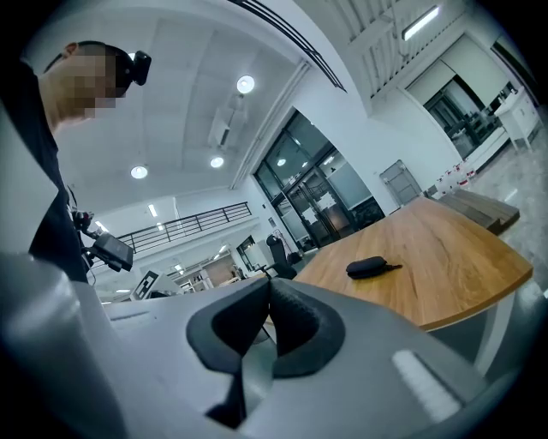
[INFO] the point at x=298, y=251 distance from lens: 4.42 m.
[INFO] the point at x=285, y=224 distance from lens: 5.06 m.
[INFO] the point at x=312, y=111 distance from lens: 2.93 m.
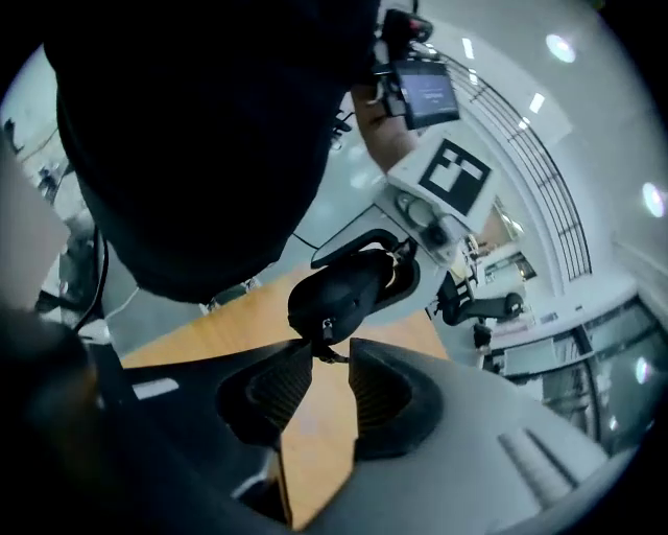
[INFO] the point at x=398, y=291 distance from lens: 0.15 m.
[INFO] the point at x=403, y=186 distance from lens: 0.12 m.
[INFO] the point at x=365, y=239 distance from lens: 0.16 m.
